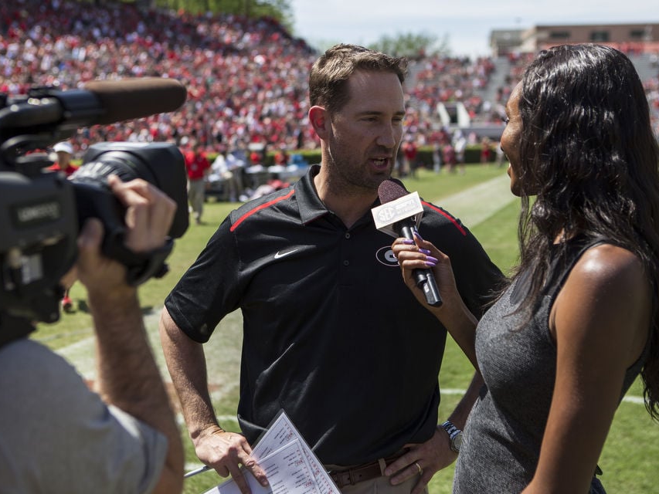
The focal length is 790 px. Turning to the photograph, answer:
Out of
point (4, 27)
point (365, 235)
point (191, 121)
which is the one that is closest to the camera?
point (365, 235)

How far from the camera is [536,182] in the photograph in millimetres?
2083

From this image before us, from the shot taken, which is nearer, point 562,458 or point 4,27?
point 562,458

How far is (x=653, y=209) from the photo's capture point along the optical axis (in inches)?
78.2

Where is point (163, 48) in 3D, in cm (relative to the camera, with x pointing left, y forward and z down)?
(1066, 5104, -1277)

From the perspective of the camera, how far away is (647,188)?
6.50 ft

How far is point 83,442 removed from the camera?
5.04ft

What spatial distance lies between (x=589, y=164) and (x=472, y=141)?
48.6 metres

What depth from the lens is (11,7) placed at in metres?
48.1

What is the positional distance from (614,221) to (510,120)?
0.53 m

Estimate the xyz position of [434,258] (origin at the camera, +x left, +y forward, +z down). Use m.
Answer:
(-0.34, 2.56, 0.04)

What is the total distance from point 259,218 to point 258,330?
1.40 feet

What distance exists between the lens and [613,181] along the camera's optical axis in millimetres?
1960

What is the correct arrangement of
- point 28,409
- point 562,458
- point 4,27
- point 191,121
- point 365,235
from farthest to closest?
point 4,27 > point 191,121 > point 365,235 > point 562,458 > point 28,409

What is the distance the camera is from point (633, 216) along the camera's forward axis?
6.31ft

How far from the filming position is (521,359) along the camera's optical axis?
80.4 inches

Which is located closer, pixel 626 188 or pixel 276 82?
pixel 626 188

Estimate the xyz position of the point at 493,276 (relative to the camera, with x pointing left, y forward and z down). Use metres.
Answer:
(-0.63, 3.03, 0.11)

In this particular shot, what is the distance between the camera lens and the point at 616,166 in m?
1.94

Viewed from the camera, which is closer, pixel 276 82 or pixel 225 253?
pixel 225 253

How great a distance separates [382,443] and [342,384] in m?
0.25

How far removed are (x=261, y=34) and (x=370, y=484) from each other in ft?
203

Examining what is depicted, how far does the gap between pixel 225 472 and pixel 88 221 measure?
4.79 feet
